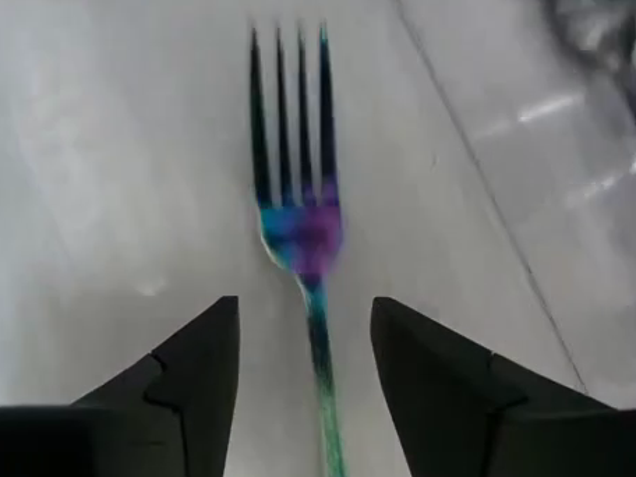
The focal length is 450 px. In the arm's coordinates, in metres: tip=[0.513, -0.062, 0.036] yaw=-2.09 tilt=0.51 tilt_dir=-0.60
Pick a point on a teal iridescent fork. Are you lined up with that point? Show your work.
Teal iridescent fork: pixel (297, 228)
Where the gripper would land: (291, 315)
Offset right in the image ≈ 0.002 m
Offset up in the image ≈ 0.027 m
Image right, in the arm's axes = (cos(yaw), sin(yaw)) = (cos(-2.09), sin(-2.09)) = (-0.496, -0.868)
Image up, in the arm's axes = (-sin(yaw), cos(yaw)) = (0.868, -0.496)
Move = offset right × image right + offset up × image up = 0.002 × (-0.496, -0.868) + 0.027 × (0.868, -0.496) = (0.022, -0.015) m
New position = tip + move = (0.513, -0.062) + (0.022, -0.015) = (0.535, -0.077) m
Distance to move = √(0.022² + (-0.015)²) = 0.027 m
Lined up (within 0.02 m)? 0.027 ≥ 0.02, so no
